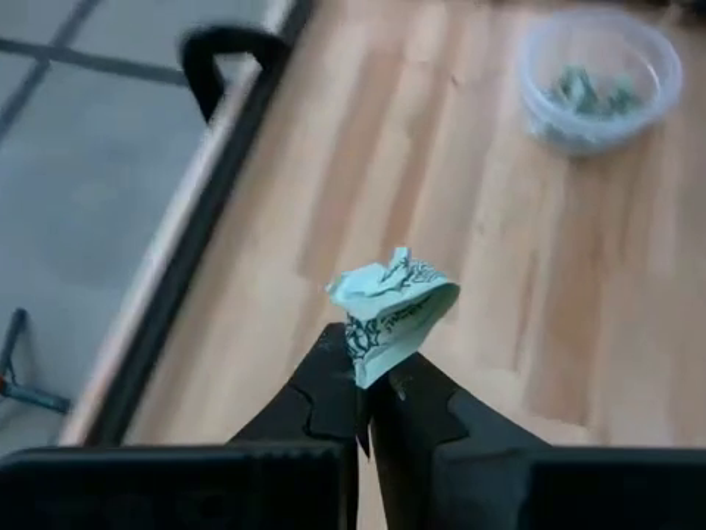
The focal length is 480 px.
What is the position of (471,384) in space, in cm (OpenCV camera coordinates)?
(7.4, 7.6, 30.5)

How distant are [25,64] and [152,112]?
0.56 meters

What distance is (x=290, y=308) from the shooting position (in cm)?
32.8

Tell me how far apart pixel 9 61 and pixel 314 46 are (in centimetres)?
174.0

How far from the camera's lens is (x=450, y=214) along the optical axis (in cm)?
35.4

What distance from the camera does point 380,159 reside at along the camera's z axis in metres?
0.38

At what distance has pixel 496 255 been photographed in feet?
1.11

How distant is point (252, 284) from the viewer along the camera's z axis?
336 mm

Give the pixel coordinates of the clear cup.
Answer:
(600,77)

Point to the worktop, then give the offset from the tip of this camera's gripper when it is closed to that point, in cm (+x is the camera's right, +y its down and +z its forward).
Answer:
(612, 295), offset (16.8, 0.0, 21.5)

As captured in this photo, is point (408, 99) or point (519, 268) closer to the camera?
point (519, 268)

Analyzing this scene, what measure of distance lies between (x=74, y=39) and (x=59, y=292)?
97.7cm

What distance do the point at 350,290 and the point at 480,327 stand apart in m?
0.24

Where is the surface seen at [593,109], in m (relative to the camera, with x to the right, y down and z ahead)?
(0.166, -0.108, 0.341)

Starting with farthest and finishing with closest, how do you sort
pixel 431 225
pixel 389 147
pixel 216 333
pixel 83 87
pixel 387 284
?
pixel 83 87, pixel 389 147, pixel 431 225, pixel 216 333, pixel 387 284

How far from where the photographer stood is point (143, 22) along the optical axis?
5.387ft

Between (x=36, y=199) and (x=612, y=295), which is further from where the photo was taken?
(x=36, y=199)

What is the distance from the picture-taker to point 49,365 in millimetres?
1159

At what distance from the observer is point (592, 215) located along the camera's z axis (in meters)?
0.35
